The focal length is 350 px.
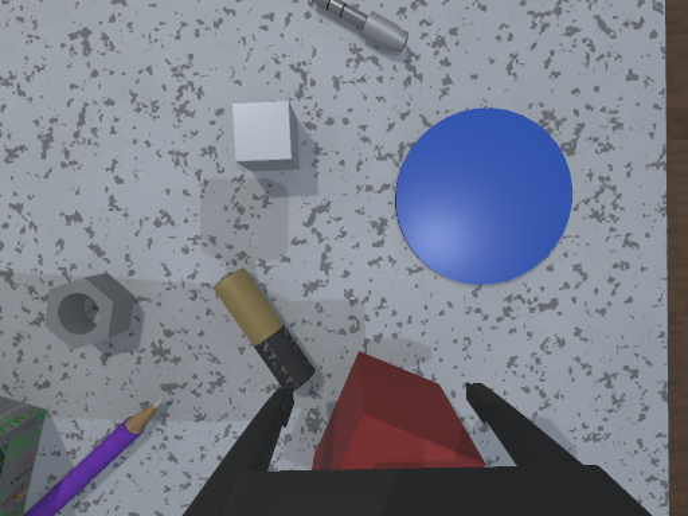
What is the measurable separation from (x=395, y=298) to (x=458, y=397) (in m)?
0.064

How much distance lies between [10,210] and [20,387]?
97 mm

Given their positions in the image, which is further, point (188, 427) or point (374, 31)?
point (188, 427)

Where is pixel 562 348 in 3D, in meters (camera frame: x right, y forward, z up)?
(0.116, 0.183, -0.048)

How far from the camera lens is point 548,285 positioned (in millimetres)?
181

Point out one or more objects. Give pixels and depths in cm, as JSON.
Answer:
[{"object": "block", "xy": [393, 423], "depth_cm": 12.2}, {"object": "marker", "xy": [94, 462], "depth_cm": 18.1}, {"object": "plug", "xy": [371, 24], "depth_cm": 16.3}, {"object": "battery", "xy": [264, 329], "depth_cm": 16.8}, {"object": "coaster", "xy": [484, 196], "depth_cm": 17.4}, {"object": "nut", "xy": [75, 317], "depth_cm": 18.0}]

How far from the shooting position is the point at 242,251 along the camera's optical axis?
0.183 m

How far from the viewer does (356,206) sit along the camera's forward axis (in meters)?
0.180

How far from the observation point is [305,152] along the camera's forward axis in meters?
0.178

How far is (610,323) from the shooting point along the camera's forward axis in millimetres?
182

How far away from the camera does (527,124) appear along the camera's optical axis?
17.1 cm

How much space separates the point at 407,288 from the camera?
18.3cm

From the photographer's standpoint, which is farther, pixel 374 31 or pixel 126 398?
pixel 126 398

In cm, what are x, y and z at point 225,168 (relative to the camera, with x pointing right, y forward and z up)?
(-6.2, 18.0, 4.7)

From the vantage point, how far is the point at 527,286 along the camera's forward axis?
181mm

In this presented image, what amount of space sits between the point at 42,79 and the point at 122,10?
0.055m

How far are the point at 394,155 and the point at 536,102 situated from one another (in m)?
0.076
